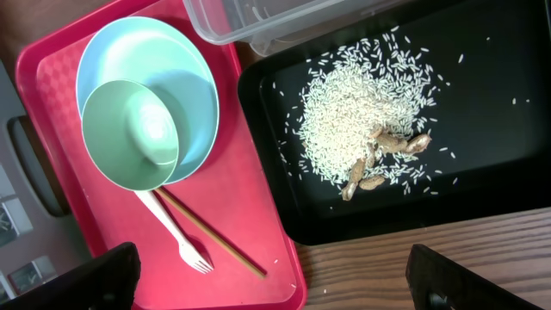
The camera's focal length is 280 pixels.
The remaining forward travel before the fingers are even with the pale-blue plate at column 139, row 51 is 10 inches.
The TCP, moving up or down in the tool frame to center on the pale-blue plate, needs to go 2 inches up.
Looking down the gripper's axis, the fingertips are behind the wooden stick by 8 inches.
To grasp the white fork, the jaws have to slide left.
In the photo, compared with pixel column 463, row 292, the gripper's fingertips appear higher.
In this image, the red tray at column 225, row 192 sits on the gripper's left.
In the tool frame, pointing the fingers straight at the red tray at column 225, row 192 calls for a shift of 2 inches left and 4 inches down.
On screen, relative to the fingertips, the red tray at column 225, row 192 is higher.
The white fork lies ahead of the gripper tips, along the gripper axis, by 8 inches.
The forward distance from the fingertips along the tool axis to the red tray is 8 inches.
